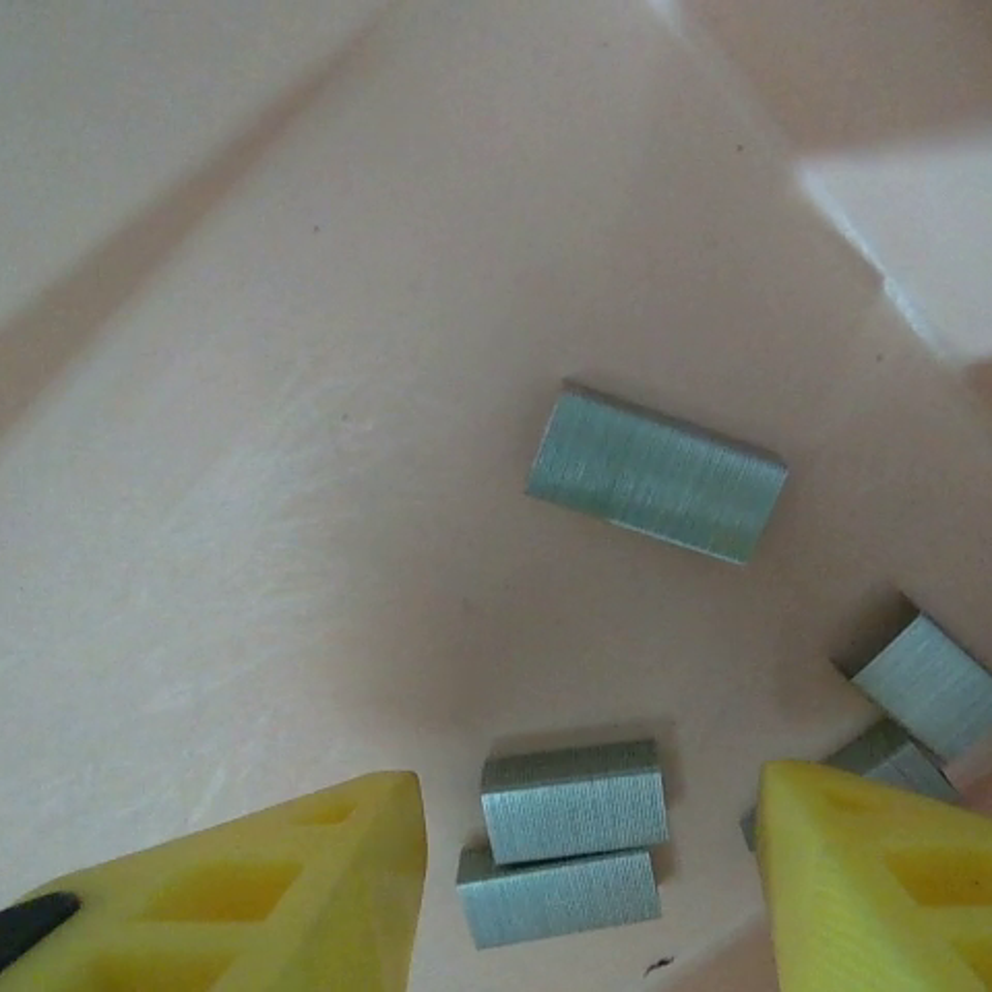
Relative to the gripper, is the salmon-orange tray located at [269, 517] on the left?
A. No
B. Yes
B
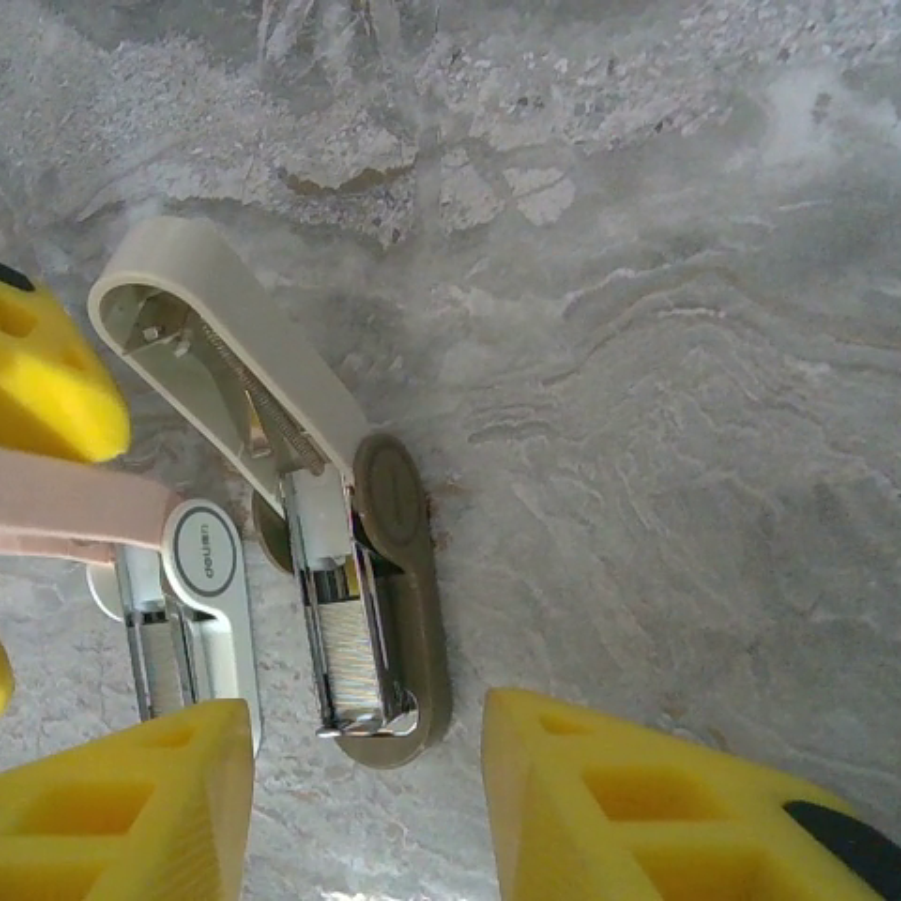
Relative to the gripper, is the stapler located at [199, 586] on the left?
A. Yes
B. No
A
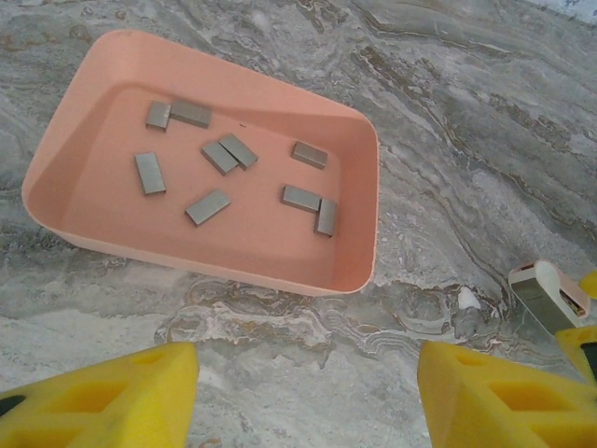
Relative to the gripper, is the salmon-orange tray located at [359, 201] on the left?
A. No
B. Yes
A
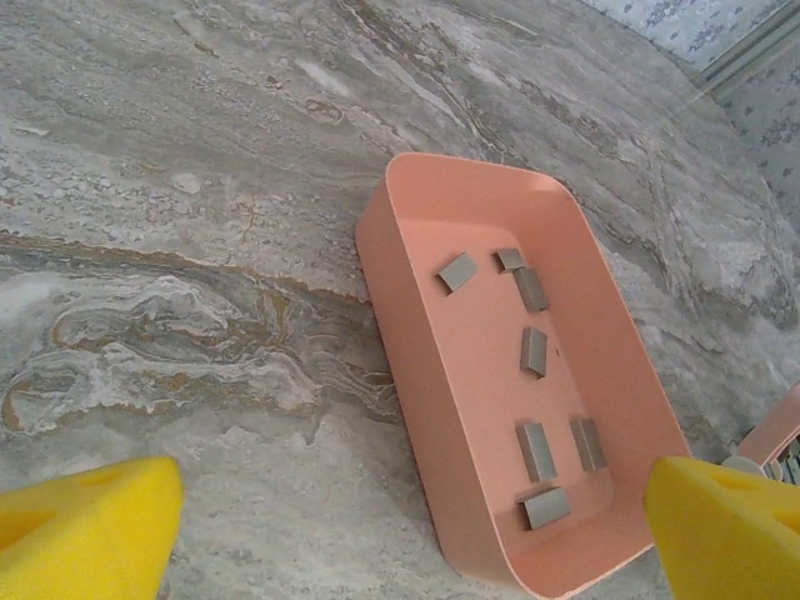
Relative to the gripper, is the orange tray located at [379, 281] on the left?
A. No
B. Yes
B
